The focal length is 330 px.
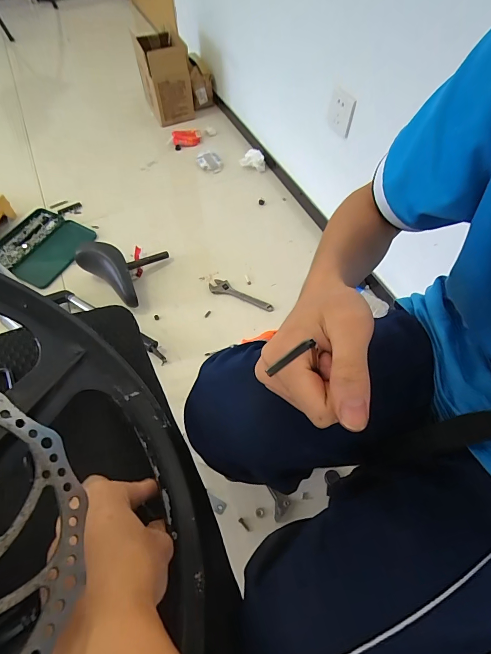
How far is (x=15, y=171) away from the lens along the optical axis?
126.7 centimetres

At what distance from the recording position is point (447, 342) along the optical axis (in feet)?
1.343

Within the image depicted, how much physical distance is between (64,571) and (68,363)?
0.170m

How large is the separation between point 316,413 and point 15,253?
3.813 feet

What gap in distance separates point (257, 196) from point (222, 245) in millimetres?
254

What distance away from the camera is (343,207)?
380mm

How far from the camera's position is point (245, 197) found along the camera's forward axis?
115.5 centimetres

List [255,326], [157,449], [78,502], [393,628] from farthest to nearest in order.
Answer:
[255,326] → [157,449] → [393,628] → [78,502]

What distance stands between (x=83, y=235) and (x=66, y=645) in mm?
1110

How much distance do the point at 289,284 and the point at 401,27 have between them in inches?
23.01

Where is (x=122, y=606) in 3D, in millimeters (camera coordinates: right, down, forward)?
(-63, 143, 171)

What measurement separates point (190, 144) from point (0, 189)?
2.513ft

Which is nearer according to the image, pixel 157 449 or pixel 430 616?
pixel 430 616

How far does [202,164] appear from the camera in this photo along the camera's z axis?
1233 millimetres

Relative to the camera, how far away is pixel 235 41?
90.3 centimetres

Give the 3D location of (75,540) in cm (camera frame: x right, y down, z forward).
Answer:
(-9.1, 11.4, 17.8)

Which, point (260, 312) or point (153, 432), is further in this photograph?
point (260, 312)

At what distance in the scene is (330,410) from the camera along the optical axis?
0.605ft

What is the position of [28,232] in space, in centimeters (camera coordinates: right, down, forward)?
(-69.4, -30.1, 106.8)

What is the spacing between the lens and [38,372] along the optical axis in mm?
270

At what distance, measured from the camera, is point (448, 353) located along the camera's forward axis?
0.402 metres

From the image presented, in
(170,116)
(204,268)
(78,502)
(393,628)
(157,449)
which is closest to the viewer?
(78,502)

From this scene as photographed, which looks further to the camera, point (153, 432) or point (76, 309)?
point (76, 309)
